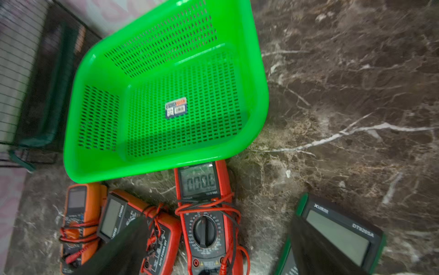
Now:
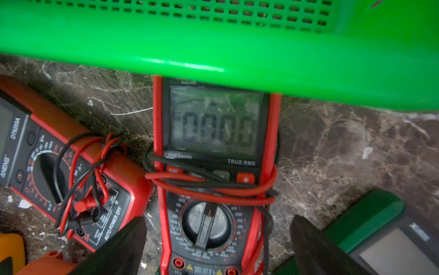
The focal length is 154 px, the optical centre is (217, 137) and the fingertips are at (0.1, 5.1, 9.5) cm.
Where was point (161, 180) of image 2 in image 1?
[180, 210]
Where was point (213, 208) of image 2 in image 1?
[204, 219]
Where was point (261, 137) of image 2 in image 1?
[216, 179]
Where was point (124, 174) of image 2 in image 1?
[167, 220]
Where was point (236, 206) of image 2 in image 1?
[214, 215]
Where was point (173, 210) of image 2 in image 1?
[188, 228]
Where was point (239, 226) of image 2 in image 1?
[219, 227]
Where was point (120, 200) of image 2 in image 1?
[166, 236]
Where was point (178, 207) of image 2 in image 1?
[190, 225]
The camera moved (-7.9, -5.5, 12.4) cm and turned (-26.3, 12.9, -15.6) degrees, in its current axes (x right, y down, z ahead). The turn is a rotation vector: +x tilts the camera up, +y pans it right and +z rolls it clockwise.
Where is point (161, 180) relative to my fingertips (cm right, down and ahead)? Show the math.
Same point in image 1: (180, 210)
Lens distortion: small, but non-square pixels can throw off triangulation
Estimated depth ≈ 9.6 cm
Right of the camera ≈ -3.5 cm
Down from the camera ≈ 2.5 cm
From the fingertips = (right, down, depth) − fingertips = (-3.5, 2.5, 9.6) − (0.1, 5.1, 9.5) = (-3.6, -2.6, 0.1) cm
Is that point where the fingertips would close? no
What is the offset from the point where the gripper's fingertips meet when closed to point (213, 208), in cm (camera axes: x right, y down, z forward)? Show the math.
Same point in image 1: (204, 219)
Lens distortion: small
With the camera's turn undone = (204, 219) rotated by (26.3, -12.9, 15.6) degrees = (160, 134)
Parallax in y = 134 − 208 = -74 px
Pixels from centre = 134 − 137 = -3 px
Depth = (focal length × move down − pixels from centre × move ahead) / parallax = (154 × (-5.5) − (-3) × 12.4) / (-74) = (-847 − (-37.2)) / (-74) = -809.8 / (-74) = 10.9 cm
Right of the camera ≈ -0.3 cm
Down from the camera ≈ 4.6 cm
From the fingertips = (right, down, depth) − fingertips = (-0.3, 4.6, 10.9) − (0.1, 5.1, 9.5) = (-0.4, -0.5, 1.4) cm
Is that point where the fingertips would close? maybe
